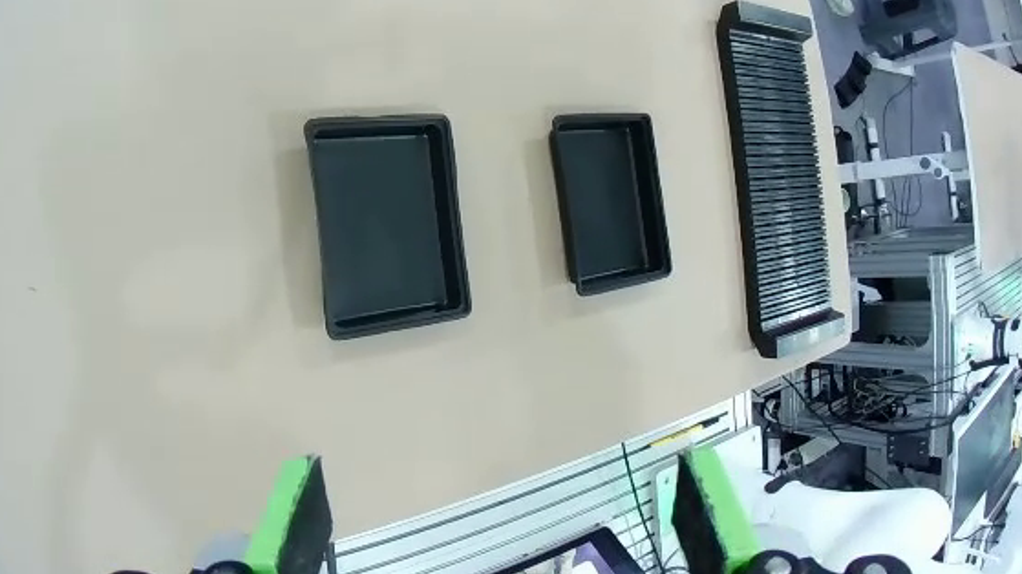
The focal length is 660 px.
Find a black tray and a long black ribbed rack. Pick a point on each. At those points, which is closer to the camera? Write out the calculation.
Black tray: pixel (384, 172), depth ≈ 59.9 cm
Long black ribbed rack: pixel (763, 53), depth ≈ 84.4 cm
Compare the depths: 59.9 < 84.4
Closer to the camera: black tray
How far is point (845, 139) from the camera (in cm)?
231.1
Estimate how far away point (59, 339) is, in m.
0.455
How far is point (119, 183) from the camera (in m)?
0.481
